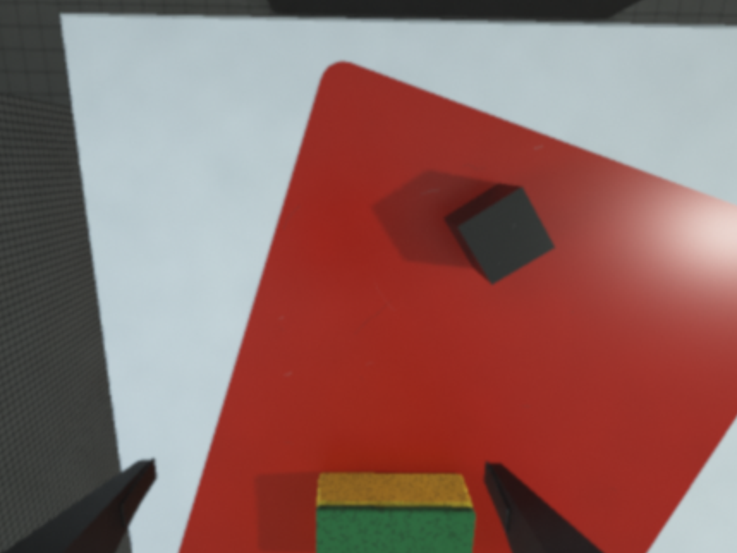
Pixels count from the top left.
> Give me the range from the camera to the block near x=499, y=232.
About 0.217 m.
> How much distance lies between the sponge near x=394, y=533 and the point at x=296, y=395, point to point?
About 0.099 m.
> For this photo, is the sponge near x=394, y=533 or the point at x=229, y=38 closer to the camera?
The point at x=229, y=38.
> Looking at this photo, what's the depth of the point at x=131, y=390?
About 0.269 m.
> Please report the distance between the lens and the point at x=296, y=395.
About 0.274 m.
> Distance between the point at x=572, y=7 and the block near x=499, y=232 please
About 0.850 m.
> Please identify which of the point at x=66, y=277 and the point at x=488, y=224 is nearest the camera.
The point at x=488, y=224.
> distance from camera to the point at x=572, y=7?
About 0.847 m.
